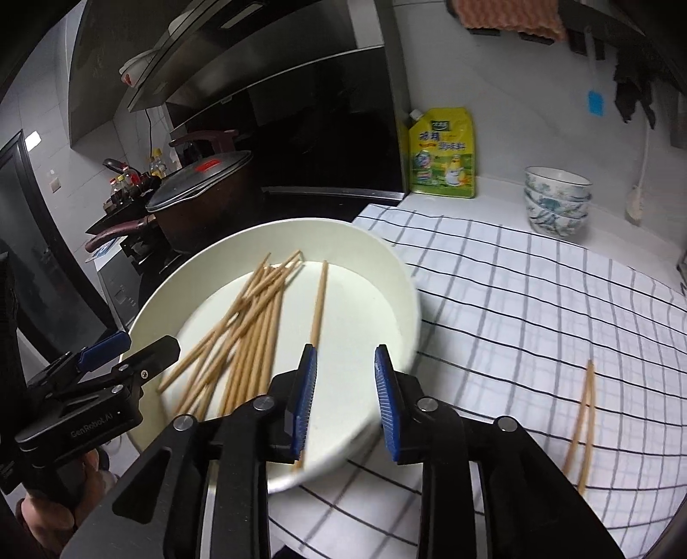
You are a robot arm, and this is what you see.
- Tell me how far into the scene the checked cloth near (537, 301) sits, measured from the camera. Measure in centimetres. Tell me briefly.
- Looks like 24.4 centimetres.
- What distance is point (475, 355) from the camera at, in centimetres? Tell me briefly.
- Looks like 22.1 centimetres.
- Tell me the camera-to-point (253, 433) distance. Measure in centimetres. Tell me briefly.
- The depth is 6.3 centimetres.
